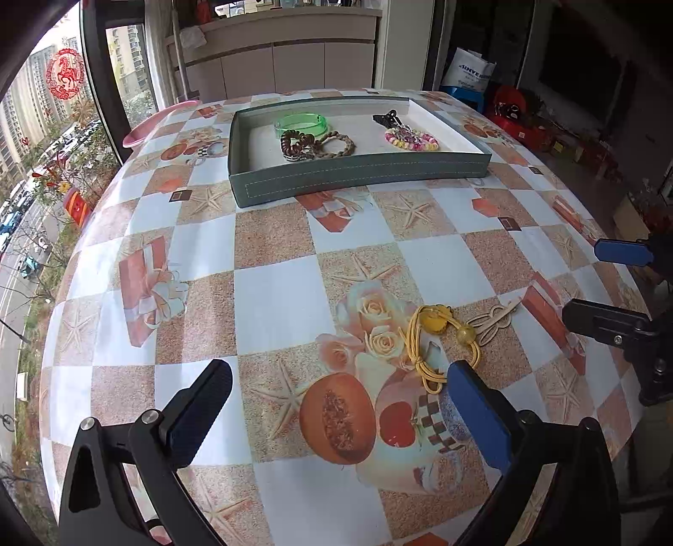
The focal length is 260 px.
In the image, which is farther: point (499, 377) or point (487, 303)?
point (487, 303)

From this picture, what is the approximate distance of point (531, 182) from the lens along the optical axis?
0.924 feet

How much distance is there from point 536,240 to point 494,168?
0.457ft

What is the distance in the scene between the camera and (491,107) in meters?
1.318

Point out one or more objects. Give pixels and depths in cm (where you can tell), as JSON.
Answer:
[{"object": "pink basin", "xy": [152, 122], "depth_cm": 79.3}, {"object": "green bangle", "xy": [301, 123]}, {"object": "beige rabbit-shaped hair clip", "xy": [496, 321], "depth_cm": 16.2}, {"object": "grey-green tray", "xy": [362, 177], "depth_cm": 23.1}, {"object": "pink-yellow bead bracelet", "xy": [412, 141]}]

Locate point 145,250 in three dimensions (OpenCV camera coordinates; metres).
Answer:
(-0.174, -0.033, 0.185)

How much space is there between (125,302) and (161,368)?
0.235 ft

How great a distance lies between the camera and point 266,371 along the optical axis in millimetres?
144

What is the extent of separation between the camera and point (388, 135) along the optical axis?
11.28 inches

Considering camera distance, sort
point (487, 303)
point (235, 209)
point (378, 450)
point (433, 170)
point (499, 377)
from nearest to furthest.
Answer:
point (378, 450), point (499, 377), point (487, 303), point (235, 209), point (433, 170)

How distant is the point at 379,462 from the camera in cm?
11.6

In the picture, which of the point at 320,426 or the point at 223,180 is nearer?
the point at 320,426

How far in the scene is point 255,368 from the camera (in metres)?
0.144

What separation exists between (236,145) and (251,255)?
16.6 cm

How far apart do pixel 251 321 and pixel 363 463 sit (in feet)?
0.361

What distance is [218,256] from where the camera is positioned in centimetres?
18.8

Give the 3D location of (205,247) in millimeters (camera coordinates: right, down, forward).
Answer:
(-111, -33, 193)

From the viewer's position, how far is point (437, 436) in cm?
12.3
